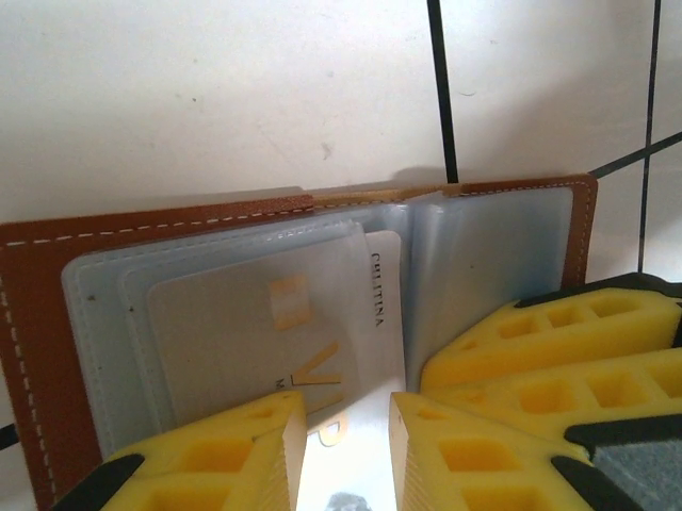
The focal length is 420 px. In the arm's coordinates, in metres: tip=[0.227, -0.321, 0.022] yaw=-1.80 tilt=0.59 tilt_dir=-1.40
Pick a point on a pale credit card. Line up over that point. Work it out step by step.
Pale credit card: pixel (266, 330)
Spot straight below the gripper: (335, 401)
Error right in the image ≈ -0.015 m
Error up in the image ≈ 0.021 m
Image right, in the arm's axes = (cos(yaw), sin(yaw)) = (cos(-1.80), sin(-1.80)) = (-0.227, -0.974)
Image up, in the arm's axes = (-sin(yaw), cos(yaw)) = (0.974, -0.227)
Move = error right × image right + error up × image up = -0.015 × (-0.227, -0.974) + 0.021 × (0.974, -0.227) = (0.024, 0.010) m
Target = tip + move = (0.227, -0.321) + (0.024, 0.010) = (0.251, -0.311) m
Length of the move = √(0.024² + 0.010²) = 0.026 m
Lined up before the move (within 0.02 m)? 0.026 ≥ 0.02, so no
